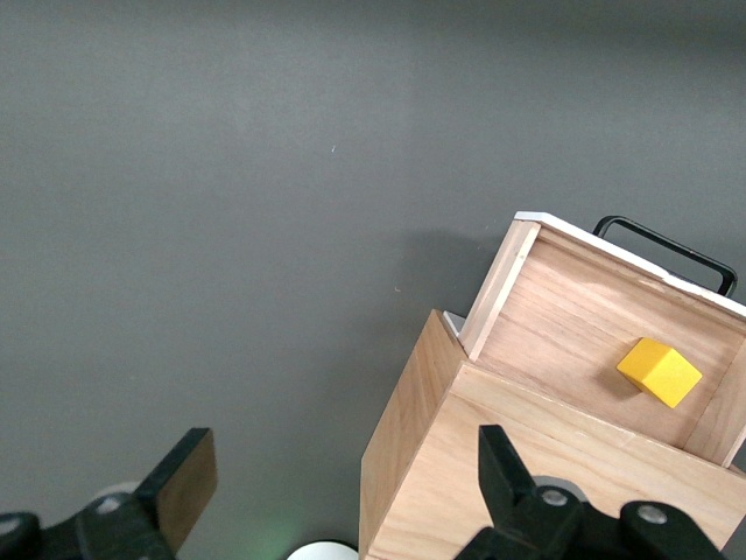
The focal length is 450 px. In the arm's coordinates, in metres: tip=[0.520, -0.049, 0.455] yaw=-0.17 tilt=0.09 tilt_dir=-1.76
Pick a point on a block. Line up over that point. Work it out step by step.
Block: at (654, 366)
Going straight down, the gripper lands at: (369, 270)
Gap right in the image ≈ 0.303 m
Gap up in the image ≈ -0.084 m
Image right, in the arm's axes = (cos(yaw), sin(yaw)) = (cos(-0.17), sin(-0.17)) = (0.986, -0.169)
Image up, in the arm's axes = (-sin(yaw), cos(yaw)) = (0.169, 0.986)
Move = gap right × image right + gap up × image up = 0.303 × (0.986, -0.169) + (-0.084) × (0.169, 0.986) = (0.285, -0.134) m
Target = tip + move = (0.520, -0.049) + (0.285, -0.134) = (0.805, -0.183) m
Distance to move = √(0.285² + (-0.134)²) = 0.315 m
Lined up before moving (within 0.02 m)? 0.315 ≥ 0.02, so no
